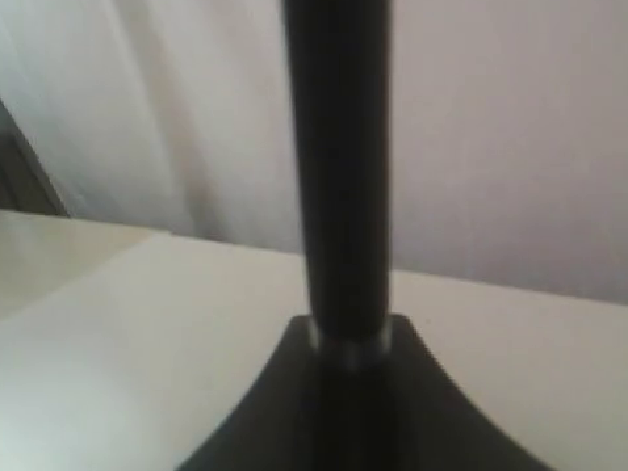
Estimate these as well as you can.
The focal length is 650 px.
Check if the spot at pixel [269, 74] is closer to camera than the brush handle at [335, 118].
[A] Yes
[B] No
B
How far off is the spot at pixel [88, 449] from whoever took this picture?
[A] 56.9 cm
[B] 28.8 cm
A
Distance from the spot at pixel [88, 449] to the brush handle at [335, 118]?
[A] 29.7 cm
[B] 8.2 cm
[C] 56.5 cm
[D] 15.6 cm
C
Work out how far the spot at pixel [147, 78] is from the camera's viewpoint.
[A] 189.4 cm
[B] 109.0 cm
B
What's the range from the camera to the spot at pixel [373, 369]?
[A] 18.9 cm
[B] 9.7 cm
[C] 36.8 cm
[D] 71.8 cm
B
Who's farther from the camera here, the spot at pixel [197, 298] or the spot at pixel [125, 151]?
[A] the spot at pixel [125, 151]
[B] the spot at pixel [197, 298]
A
